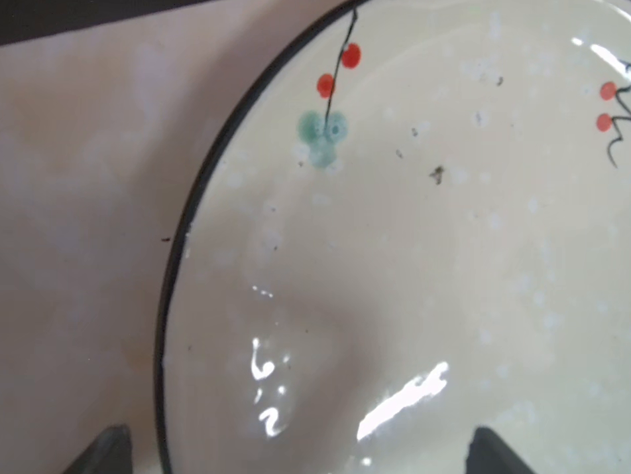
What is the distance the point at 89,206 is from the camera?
0.371 ft

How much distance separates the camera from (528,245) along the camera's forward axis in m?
0.143

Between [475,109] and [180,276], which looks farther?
[475,109]

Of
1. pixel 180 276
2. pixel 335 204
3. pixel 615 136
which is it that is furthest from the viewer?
pixel 615 136

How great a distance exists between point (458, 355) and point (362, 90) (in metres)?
0.079

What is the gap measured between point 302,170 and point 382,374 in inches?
2.34

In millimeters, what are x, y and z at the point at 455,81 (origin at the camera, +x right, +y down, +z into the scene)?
(40, -42, 127)

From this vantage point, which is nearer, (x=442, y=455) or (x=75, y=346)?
(x=75, y=346)

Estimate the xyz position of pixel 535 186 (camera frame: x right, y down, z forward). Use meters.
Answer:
(0.068, -0.015, 0.141)

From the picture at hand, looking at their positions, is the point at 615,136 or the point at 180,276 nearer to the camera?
the point at 180,276

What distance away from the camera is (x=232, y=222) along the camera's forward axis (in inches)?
4.23

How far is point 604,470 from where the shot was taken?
0.151 m

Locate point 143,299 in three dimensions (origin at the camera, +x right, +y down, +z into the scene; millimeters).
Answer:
(-46, 15, 119)

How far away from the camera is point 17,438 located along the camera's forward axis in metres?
0.113

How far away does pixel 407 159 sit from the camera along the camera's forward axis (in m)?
0.128

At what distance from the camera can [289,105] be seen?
109 millimetres

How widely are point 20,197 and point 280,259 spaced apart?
0.221 ft

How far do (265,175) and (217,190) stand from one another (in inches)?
0.54

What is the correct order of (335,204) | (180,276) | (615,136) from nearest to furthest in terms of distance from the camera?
(180,276) < (335,204) < (615,136)

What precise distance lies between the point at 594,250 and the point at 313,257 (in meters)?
0.094

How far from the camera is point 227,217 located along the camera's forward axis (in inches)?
4.19

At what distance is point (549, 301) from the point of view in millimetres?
146

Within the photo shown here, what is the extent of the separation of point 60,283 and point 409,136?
0.101 meters
